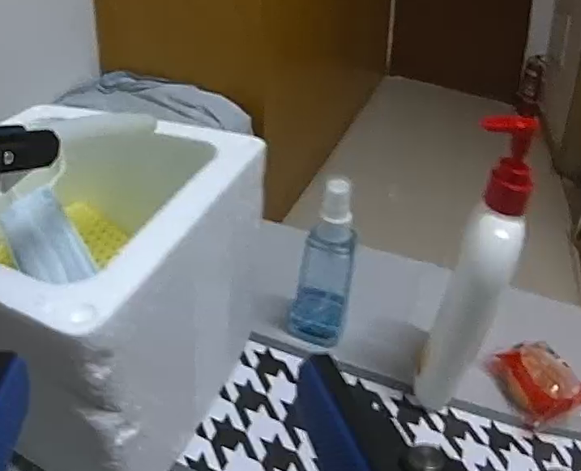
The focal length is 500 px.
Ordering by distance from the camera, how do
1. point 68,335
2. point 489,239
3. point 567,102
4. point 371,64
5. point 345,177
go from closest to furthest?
1. point 68,335
2. point 489,239
3. point 345,177
4. point 567,102
5. point 371,64

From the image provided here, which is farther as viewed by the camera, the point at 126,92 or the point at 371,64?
the point at 371,64

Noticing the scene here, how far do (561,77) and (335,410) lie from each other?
3.230 meters

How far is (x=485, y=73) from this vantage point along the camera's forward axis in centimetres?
340.5

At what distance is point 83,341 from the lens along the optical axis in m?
0.153

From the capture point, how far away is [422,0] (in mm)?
3294

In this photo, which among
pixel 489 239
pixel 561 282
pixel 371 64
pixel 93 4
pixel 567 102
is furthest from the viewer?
pixel 371 64

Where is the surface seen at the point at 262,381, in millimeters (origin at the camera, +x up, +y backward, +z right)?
(-103, -341, -17)

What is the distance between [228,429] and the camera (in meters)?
0.305

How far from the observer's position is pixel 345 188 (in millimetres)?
322

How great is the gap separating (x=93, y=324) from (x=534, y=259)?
6.560 feet

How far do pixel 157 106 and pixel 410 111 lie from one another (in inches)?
83.44

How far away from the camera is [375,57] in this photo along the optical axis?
307.7 centimetres

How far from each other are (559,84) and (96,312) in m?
3.232

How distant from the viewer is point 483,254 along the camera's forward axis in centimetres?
26.6

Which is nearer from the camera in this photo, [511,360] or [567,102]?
[511,360]

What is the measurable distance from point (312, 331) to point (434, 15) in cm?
356.1

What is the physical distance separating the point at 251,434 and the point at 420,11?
3.664 metres

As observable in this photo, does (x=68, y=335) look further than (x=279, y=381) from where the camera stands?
No

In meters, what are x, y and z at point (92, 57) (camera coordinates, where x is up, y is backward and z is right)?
(0.592, -1.460, -0.625)

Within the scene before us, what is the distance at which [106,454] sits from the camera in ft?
0.644

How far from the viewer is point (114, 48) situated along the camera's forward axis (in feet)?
4.785

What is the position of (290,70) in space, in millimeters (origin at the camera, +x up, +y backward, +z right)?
(532, -1554, 16)
